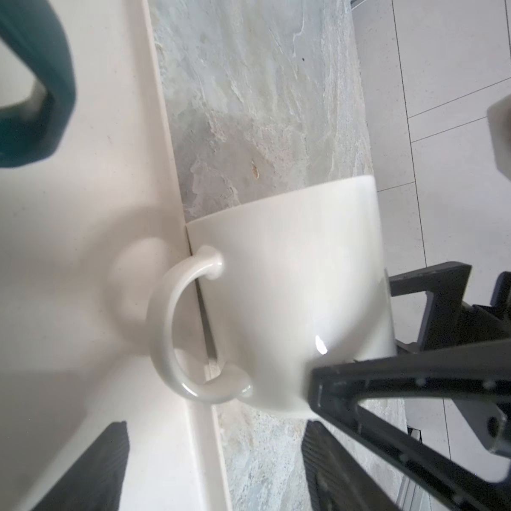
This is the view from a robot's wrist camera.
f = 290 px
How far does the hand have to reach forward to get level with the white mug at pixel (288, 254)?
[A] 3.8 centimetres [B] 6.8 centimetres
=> [A] 3.8 centimetres
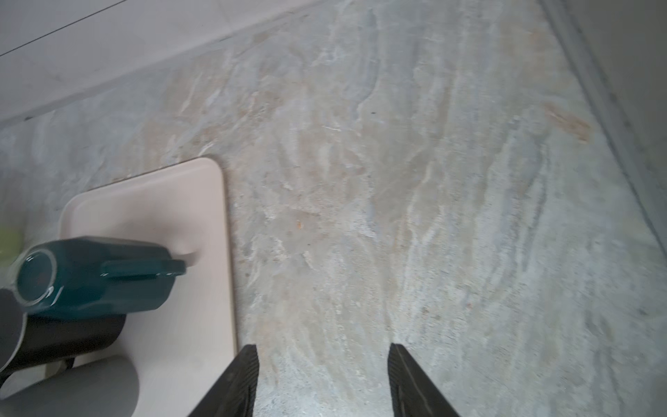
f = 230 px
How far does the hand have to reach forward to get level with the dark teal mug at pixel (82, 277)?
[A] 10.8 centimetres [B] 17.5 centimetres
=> [A] 10.8 centimetres
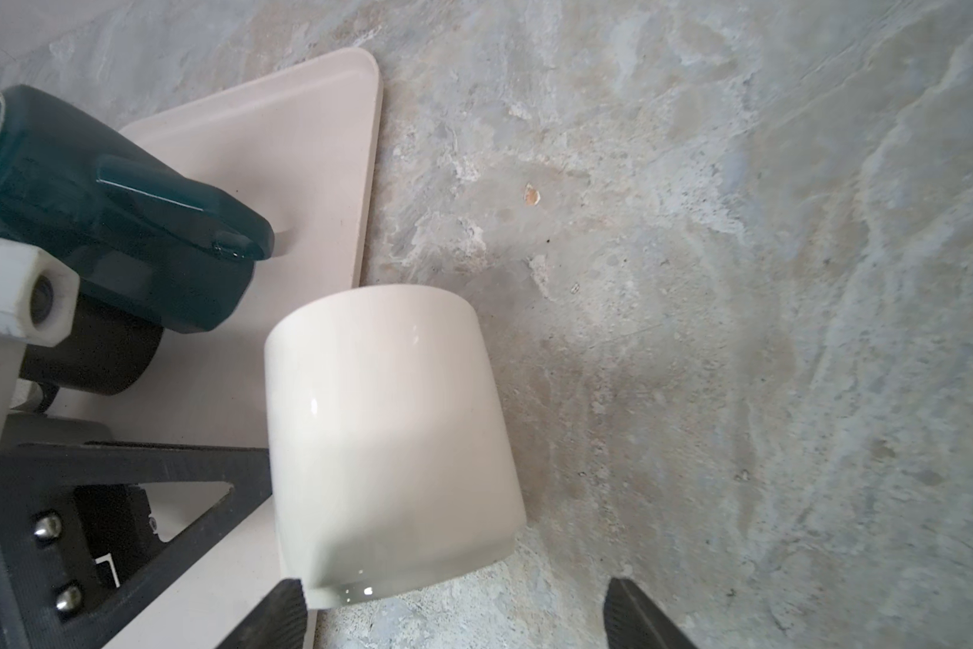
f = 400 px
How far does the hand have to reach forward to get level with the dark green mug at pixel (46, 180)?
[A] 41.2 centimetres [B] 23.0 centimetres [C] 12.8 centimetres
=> [C] 12.8 centimetres
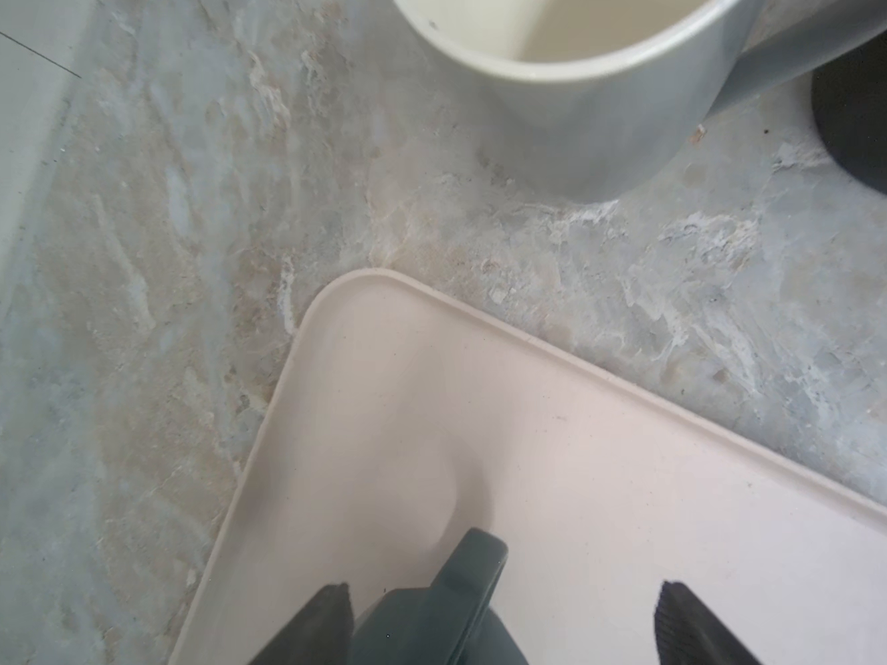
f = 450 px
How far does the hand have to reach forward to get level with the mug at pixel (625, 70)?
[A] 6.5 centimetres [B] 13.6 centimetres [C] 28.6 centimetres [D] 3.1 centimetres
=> [D] 3.1 centimetres
